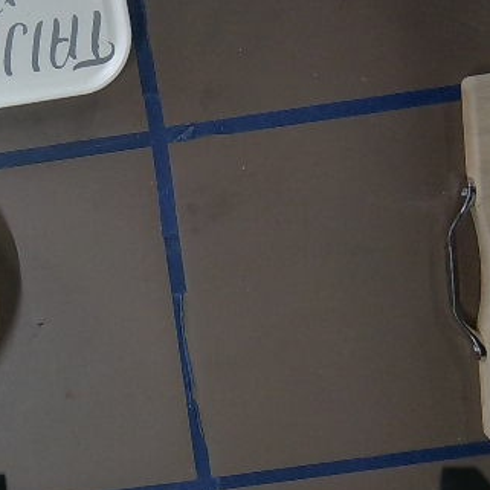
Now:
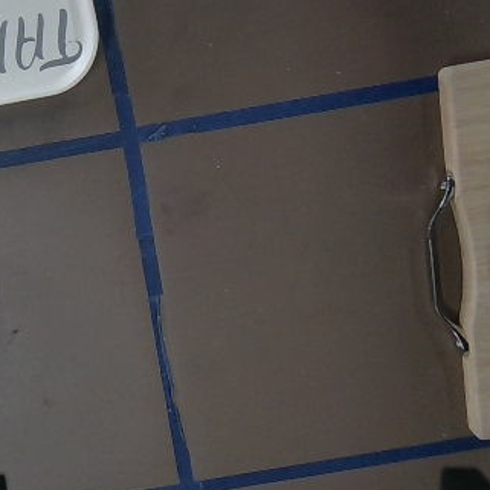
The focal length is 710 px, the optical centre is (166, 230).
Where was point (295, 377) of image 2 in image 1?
[313, 377]
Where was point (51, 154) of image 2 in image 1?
[81, 152]
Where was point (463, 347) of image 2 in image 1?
[480, 352]
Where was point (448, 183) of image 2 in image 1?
[468, 190]
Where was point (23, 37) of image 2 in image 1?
[58, 37]
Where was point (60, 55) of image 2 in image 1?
[93, 56]
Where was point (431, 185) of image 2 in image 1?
[452, 191]
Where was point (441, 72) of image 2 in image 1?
[465, 81]
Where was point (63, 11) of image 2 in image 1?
[97, 13]
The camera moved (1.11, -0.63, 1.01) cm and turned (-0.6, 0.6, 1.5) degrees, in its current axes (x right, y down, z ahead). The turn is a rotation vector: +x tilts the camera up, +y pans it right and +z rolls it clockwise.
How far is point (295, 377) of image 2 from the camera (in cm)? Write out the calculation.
Match in image 1: (313, 377)
Lens distortion: small
Without the rotation = (313, 377) rotated by (0.6, -0.6, -1.5) degrees = (309, 365)
Shift in x = 309 - 295 = 14 px
Pixels from centre = 309 - 166 = 143 px
Depth = (focal length * move right - pixels from centre * move ahead) / shift = (710 * 1.11 - 143 * 1.01) / 14 = (788.1 - 144.43) / 14 = 643.67 / 14 = 46.0 cm
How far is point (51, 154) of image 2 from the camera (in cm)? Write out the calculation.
Match in image 1: (81, 152)
Lens distortion: small
Without the rotation = (81, 152) rotated by (0.6, -0.6, -1.5) degrees = (71, 147)
Shift in x = 71 - 51 = 20 px
Pixels from centre = 71 - 166 = -95 px
Depth = (focal length * move right - pixels from centre * move ahead) / shift = (710 * 1.11 - (-95) * 1.01) / 20 = (788.1 - (-95.95)) / 20 = 884.05 / 20 = 44.2 cm
